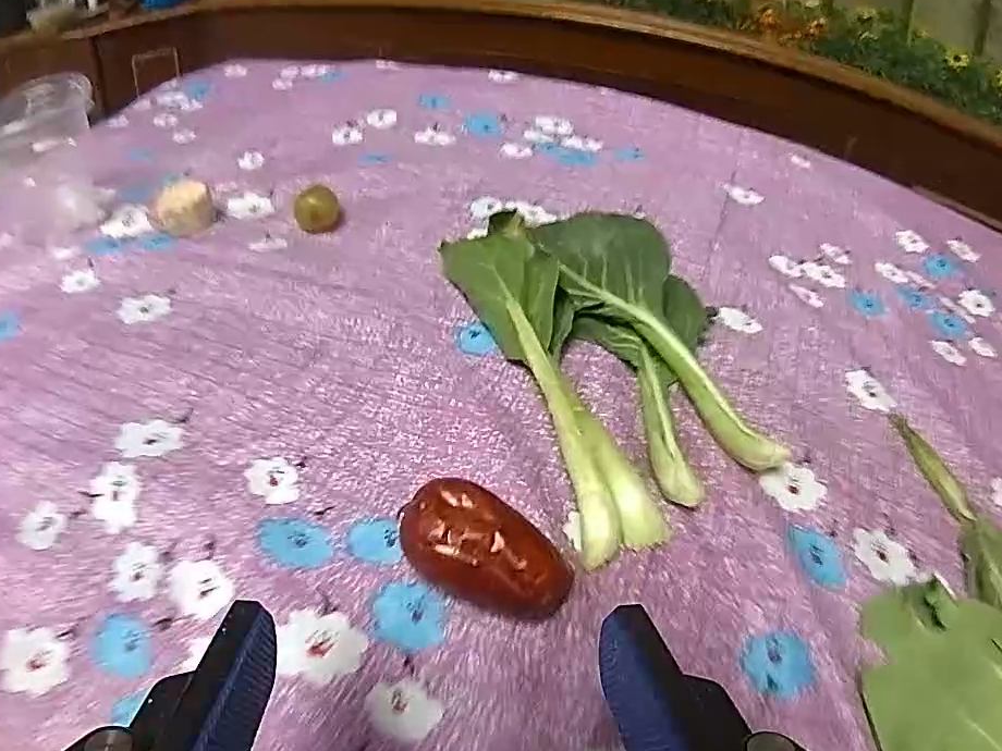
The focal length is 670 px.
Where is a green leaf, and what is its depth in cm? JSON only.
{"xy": [943, 699], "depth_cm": 14.1}
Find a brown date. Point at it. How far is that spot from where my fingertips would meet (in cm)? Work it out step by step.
Where the fingertips would meet: at (440, 625), depth ≈ 12.9 cm
Brown date: at (465, 542), depth ≈ 16.9 cm
Forward = object depth − fingertip depth = 16.9 − 12.9 = 4.0 cm
Right of the fingertips ≈ 0.7 cm
Down from the fingertips ≈ -1.1 cm
Distance = √(forward² + right² + down²) = √(4.0² + 0.7² + (-1.1)²) = 4.2 cm
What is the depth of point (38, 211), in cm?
31.7
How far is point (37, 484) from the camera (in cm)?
20.9
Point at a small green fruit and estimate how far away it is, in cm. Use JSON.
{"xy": [314, 208], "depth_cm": 31.7}
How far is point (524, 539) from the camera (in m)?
0.170
